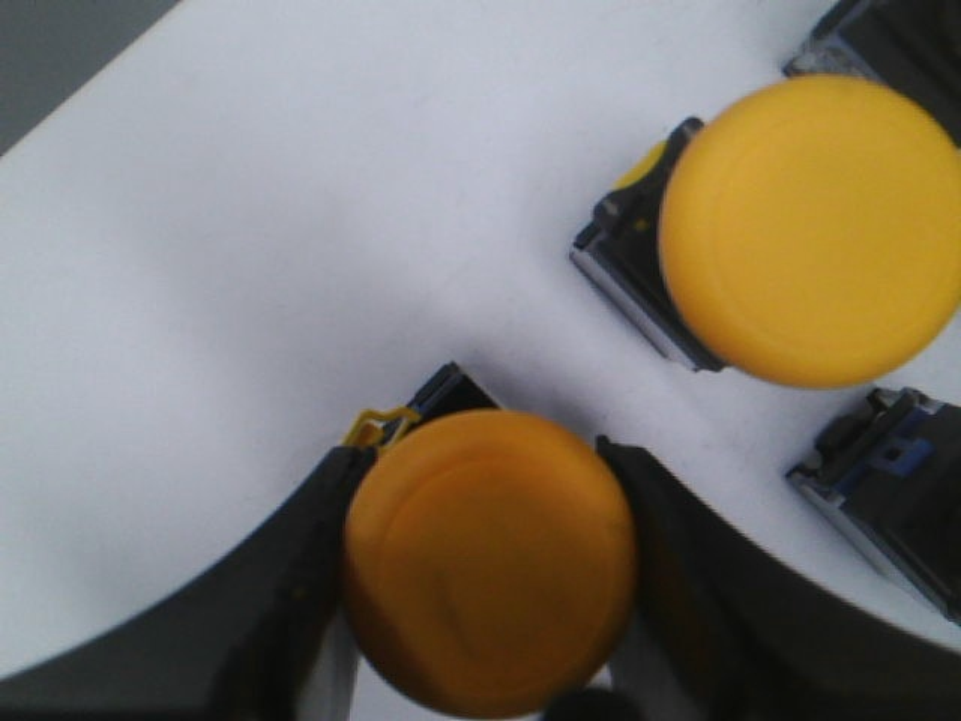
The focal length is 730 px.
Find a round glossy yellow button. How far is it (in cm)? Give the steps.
Location: (488, 559)
Edges: (346, 564), (635, 564)
Apparent size = 635 - 346 = 289 px
Real size ≈ 3.7 cm
Depth = focal length · real size / apparent size = 730 · 3.7 / 289 = 9.3 cm
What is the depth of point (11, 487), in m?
0.163
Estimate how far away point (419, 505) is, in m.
0.092
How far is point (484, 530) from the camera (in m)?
0.092
